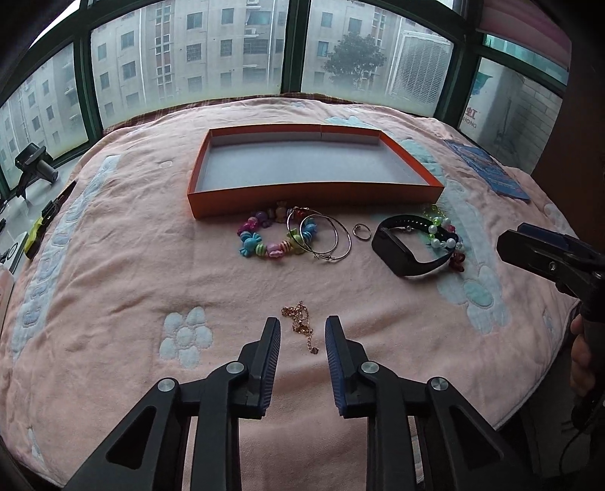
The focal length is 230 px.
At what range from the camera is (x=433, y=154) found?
40.8cm

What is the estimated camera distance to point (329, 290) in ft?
0.57

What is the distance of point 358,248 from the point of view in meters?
0.20

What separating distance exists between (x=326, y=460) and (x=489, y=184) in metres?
0.55

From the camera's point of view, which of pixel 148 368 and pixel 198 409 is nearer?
pixel 198 409

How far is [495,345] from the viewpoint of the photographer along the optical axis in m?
0.14

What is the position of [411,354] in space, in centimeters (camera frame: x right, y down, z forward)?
(7.7, 6.6, 14.3)

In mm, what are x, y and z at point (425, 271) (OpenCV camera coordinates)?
(108, 9, 185)

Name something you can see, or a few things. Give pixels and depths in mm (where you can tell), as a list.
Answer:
- empty orange tray (314,195): 221 mm
- candy bracelet (272,236)
- pink blanket (114,272): 163 mm

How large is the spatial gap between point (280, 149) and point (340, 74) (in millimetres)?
481

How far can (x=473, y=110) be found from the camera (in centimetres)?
70.4

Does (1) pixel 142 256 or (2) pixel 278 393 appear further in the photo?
(1) pixel 142 256

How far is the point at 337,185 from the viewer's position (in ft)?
0.72

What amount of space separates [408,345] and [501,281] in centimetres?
16.6

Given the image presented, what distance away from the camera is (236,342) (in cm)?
14.2

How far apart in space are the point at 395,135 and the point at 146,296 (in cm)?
55.0

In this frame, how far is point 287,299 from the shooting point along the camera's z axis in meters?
0.17
